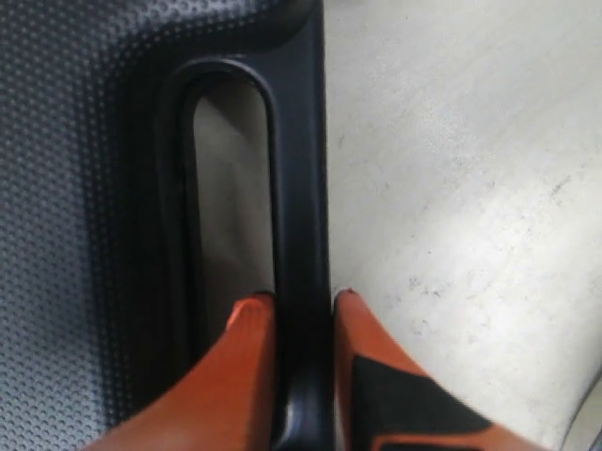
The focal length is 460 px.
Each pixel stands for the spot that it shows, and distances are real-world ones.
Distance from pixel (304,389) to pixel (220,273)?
47 millimeters
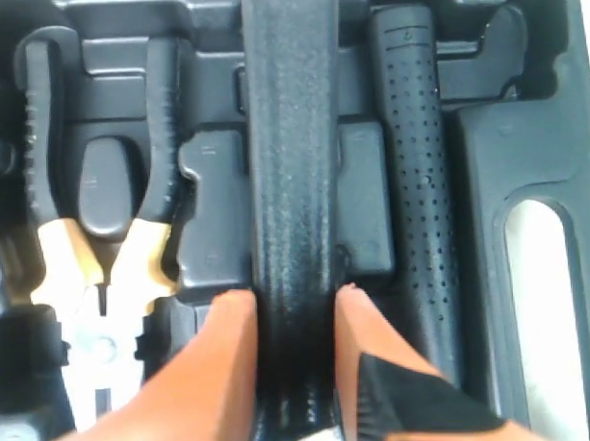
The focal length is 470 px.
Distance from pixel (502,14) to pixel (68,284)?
174 millimeters
